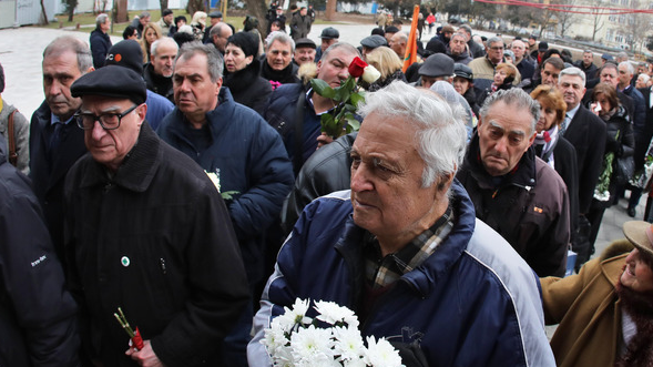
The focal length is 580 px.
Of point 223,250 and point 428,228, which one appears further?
point 223,250

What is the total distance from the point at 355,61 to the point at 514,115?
93 centimetres

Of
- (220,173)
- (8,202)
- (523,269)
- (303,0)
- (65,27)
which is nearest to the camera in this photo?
(523,269)

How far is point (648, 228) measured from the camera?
7.60ft

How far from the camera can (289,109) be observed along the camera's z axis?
4.61m

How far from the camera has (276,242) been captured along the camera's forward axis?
3.92 m

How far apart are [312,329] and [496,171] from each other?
200cm

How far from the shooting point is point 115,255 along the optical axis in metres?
2.56

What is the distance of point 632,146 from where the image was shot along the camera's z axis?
7.00 metres

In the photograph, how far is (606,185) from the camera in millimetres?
6700

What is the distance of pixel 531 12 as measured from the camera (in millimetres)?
65215

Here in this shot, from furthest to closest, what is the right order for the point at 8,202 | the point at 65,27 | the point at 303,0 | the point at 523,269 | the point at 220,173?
the point at 303,0
the point at 65,27
the point at 220,173
the point at 8,202
the point at 523,269

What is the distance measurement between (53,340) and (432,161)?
178cm

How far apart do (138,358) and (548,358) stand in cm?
177

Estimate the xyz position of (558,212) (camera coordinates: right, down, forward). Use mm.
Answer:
(1288, 162, 3230)

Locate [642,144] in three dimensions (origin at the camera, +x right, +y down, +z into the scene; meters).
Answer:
(4.72, -0.57, 8.74)

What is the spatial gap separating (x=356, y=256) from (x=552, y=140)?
3185mm

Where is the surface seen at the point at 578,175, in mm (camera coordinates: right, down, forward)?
(2250, -65, 5214)

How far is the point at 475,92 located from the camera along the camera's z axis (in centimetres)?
754

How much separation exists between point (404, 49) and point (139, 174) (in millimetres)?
8444

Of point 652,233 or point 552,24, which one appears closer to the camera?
point 652,233

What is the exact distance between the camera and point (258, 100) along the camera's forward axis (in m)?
5.59

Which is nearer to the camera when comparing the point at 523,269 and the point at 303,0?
the point at 523,269
